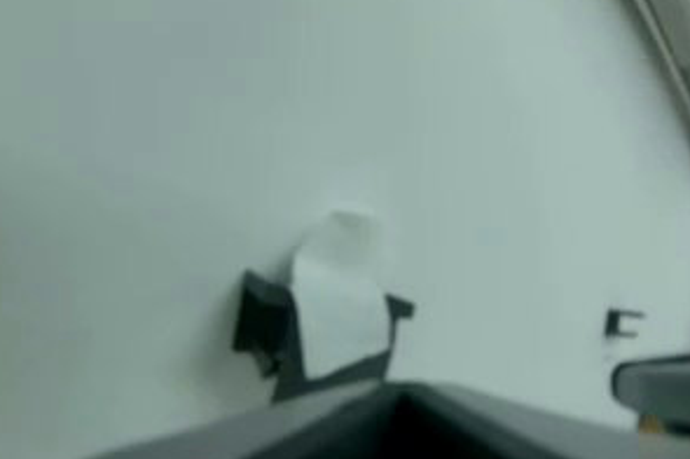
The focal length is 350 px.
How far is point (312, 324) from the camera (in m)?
0.305
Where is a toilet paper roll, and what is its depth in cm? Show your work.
Pixel: (335, 268)
Endpoints: (330, 215), (347, 364)
Size in the image = sqrt((347 - 330)**2 + (364 - 215)**2) = 150 px
Actual size ~ 16.3 cm
Depth = focal length * actual size / size in the image = 350 * 16.3 / 150 = 38.0 cm
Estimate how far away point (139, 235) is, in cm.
30.4
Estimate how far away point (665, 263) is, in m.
1.615
